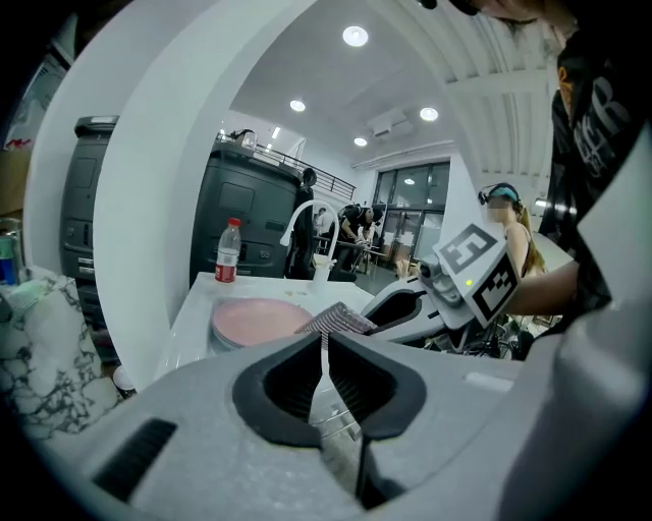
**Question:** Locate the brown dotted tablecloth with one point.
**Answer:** Not in view

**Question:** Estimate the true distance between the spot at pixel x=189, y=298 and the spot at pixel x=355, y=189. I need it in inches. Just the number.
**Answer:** 279.9

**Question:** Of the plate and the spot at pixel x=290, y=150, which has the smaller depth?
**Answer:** plate

